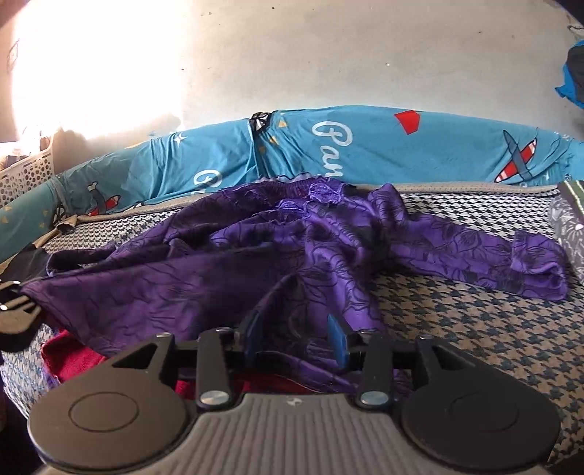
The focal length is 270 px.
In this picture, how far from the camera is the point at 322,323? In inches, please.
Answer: 9.5 in.
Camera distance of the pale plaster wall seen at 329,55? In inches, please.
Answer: 20.2 in.
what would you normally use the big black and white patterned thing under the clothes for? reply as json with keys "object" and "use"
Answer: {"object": "black and white patterned cover", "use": "covering and protecting a surface such as a bed"}
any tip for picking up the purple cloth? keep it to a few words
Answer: pinch a raised fold and lift gently
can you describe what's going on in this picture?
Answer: a crumpled purple garment or cloth is spread out over a black and white patterned surface, with some red fabric poking out underneath. behind it there's a blue printed fabric running along a pale wall. dark gripper parts show along the bottom of the view.
